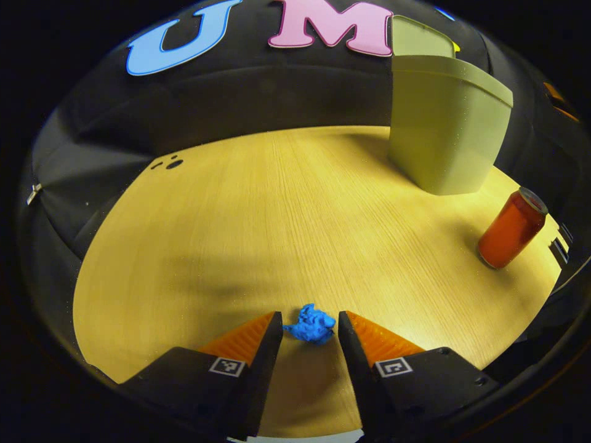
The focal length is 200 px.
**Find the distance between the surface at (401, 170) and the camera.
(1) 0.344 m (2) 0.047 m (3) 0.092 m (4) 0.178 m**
1

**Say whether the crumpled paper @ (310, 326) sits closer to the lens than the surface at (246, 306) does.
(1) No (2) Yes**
2

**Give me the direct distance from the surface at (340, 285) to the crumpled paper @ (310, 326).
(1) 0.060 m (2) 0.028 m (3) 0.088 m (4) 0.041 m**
1

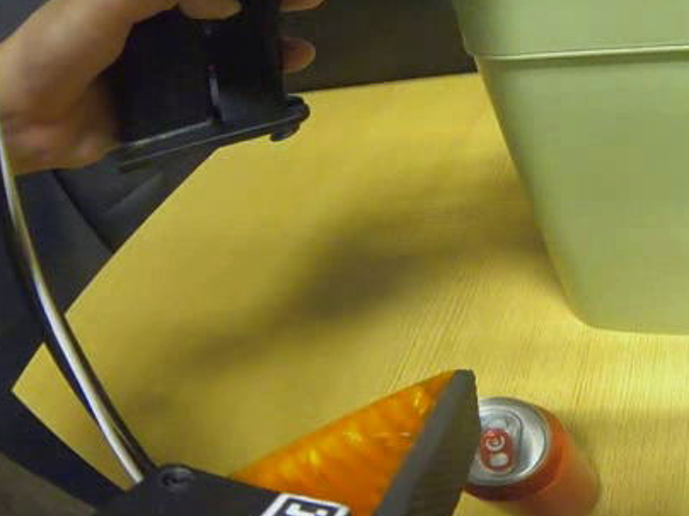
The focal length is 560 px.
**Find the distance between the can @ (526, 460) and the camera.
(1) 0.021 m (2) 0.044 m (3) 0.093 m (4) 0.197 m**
4

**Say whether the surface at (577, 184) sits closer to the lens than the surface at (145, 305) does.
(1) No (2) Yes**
2

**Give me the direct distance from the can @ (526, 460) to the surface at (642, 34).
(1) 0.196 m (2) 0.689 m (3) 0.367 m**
1

